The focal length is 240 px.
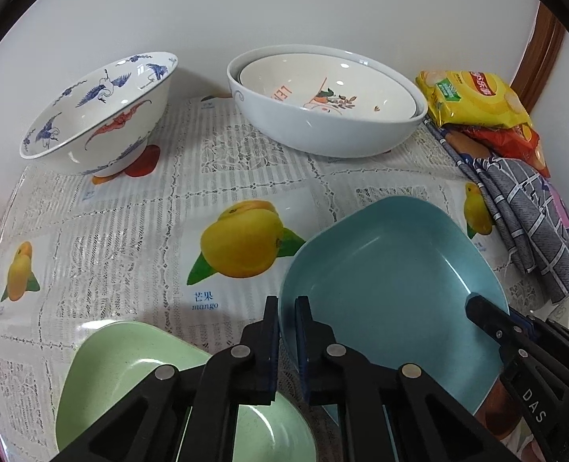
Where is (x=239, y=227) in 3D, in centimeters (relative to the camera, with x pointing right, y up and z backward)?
(-3.1, 0.3, -16.5)

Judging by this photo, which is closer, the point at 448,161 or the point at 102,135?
the point at 102,135

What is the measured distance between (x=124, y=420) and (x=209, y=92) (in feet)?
1.130

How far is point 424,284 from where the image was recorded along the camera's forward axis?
0.466 ft

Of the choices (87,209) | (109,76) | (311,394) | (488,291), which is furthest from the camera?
(109,76)

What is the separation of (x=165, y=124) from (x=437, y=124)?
34.6cm

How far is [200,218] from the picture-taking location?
0.569 ft

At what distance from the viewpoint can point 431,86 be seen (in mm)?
251

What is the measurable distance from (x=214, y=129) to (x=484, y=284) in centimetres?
28.2

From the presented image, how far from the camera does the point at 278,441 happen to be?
9.1 centimetres

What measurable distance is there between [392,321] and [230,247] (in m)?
0.113

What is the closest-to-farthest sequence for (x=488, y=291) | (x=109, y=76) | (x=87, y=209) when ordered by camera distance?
1. (x=488, y=291)
2. (x=87, y=209)
3. (x=109, y=76)

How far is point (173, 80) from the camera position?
25.1 centimetres

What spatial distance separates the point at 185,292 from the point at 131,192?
0.113 m

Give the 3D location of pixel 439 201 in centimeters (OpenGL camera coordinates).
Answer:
(14.5, 3.0, -19.6)

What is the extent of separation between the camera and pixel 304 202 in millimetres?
184

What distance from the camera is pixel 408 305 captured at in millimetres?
136

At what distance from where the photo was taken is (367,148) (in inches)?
7.16

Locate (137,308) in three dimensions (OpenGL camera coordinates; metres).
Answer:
(-0.097, -0.050, -0.135)

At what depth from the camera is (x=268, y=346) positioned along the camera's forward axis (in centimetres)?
8.1

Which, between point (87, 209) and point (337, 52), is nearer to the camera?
point (87, 209)

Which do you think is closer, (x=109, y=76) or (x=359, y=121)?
(x=359, y=121)

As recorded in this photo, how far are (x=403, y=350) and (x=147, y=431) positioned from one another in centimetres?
13.9
